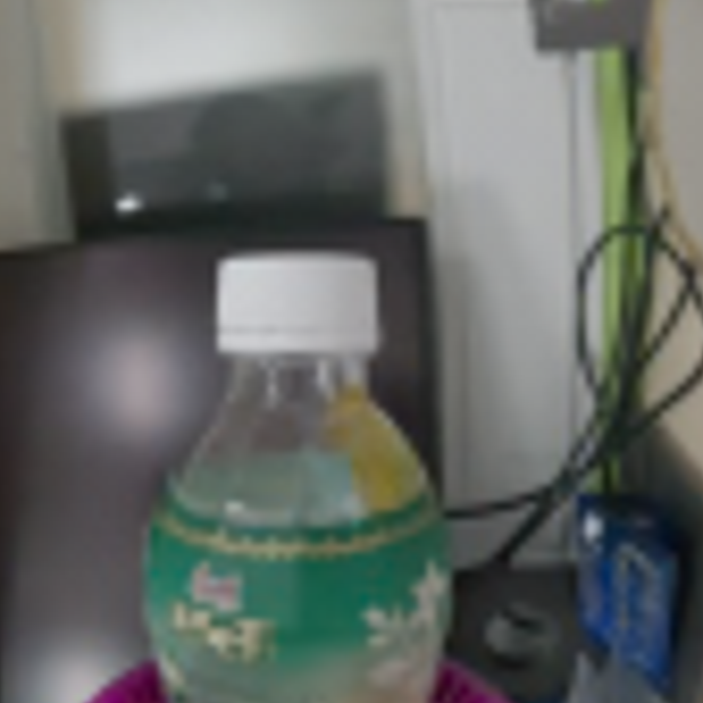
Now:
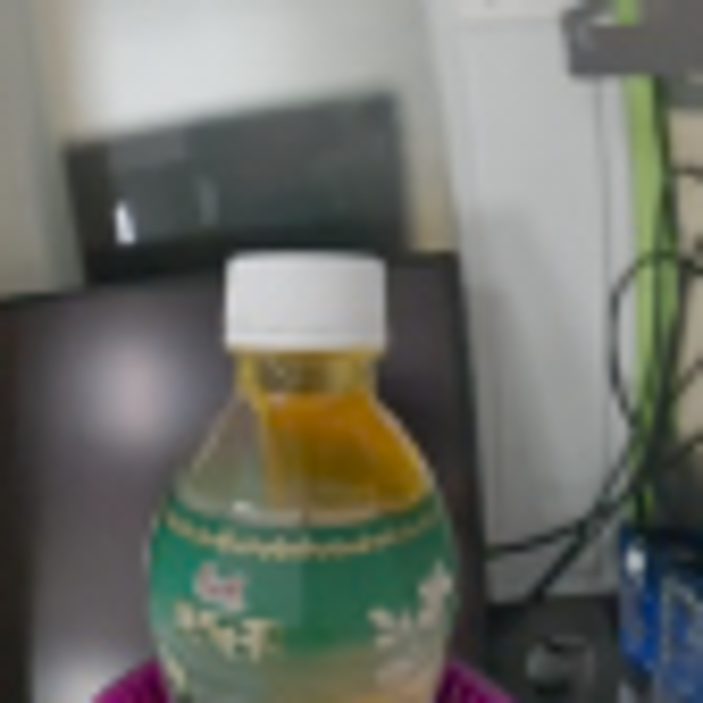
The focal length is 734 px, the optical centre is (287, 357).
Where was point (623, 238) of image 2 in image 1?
[591, 212]
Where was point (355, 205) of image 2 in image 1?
[340, 179]
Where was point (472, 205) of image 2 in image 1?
[445, 176]
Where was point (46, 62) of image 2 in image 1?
[47, 34]
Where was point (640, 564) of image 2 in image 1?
[597, 531]
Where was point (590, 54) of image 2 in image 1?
[553, 29]
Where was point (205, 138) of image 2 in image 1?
[193, 108]
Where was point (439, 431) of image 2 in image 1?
[402, 388]
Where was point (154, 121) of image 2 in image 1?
[147, 91]
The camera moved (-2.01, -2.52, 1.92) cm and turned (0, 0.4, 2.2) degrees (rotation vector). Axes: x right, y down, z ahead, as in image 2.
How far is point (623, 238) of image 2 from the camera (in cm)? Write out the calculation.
In image 1: (591, 212)
Lens distortion: too large to triangulate
Depth ≈ 41.9 cm
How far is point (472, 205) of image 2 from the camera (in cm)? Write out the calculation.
In image 1: (445, 176)
Lens distortion: too large to triangulate
Depth ≈ 42.3 cm
